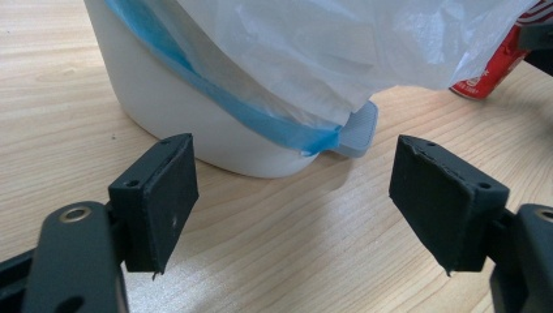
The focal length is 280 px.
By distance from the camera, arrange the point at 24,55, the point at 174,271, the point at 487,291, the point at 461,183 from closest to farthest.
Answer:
1. the point at 461,183
2. the point at 174,271
3. the point at 487,291
4. the point at 24,55

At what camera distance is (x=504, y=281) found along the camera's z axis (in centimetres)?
6.9

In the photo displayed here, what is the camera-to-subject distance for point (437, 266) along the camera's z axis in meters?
0.193

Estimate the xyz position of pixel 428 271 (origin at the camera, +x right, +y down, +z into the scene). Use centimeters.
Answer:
(10.2, 7.8, 19.0)

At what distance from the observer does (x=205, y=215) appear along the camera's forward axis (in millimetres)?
184

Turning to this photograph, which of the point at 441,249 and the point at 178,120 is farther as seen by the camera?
the point at 178,120

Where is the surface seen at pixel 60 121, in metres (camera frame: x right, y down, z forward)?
(-0.160, -0.026, 0.208)

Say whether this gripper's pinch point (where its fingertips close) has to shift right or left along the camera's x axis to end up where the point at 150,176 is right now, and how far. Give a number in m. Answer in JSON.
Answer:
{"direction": "left", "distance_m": 0.038}

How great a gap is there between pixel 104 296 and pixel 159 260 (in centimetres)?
3.0

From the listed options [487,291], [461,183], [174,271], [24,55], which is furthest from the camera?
[24,55]

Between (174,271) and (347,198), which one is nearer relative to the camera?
(174,271)

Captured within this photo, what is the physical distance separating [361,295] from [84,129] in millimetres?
223

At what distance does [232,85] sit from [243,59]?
0.115 feet

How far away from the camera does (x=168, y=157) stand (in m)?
0.088

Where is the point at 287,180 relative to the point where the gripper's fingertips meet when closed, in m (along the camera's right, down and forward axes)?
(0.004, 0.023, 0.108)

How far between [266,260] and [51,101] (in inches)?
8.06

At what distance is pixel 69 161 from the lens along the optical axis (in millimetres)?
189

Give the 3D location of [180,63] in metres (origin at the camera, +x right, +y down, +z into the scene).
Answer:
(-0.047, -0.045, 0.137)

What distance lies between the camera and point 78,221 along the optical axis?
67mm

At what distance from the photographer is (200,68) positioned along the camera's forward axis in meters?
0.135

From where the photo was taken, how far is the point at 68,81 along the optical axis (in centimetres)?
23.5

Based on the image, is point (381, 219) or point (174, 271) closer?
point (174, 271)

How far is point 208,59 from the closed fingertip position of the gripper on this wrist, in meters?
0.057

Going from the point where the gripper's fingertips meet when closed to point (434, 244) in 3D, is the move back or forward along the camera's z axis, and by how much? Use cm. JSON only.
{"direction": "back", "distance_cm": 2.1}

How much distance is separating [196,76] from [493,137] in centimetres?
32.6

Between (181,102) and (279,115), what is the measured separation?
6.1cm

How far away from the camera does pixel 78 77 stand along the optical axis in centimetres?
24.1
